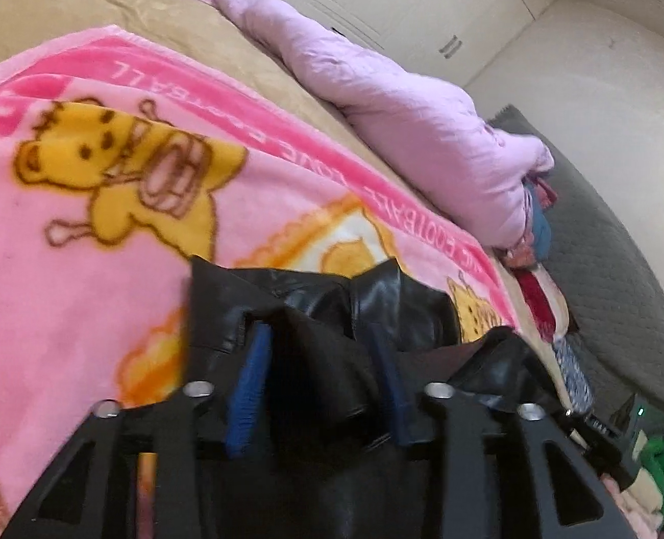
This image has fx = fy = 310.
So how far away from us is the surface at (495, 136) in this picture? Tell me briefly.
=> Roughly 28.0 in.
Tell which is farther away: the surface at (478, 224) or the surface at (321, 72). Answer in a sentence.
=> That would be the surface at (478, 224).
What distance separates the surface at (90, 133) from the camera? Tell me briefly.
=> Depth: 7.6 in.
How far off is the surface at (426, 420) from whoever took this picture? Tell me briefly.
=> Depth: 2.9 in.
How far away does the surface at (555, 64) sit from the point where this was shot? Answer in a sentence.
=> It's about 62.8 in away.
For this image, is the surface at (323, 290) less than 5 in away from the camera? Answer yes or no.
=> no
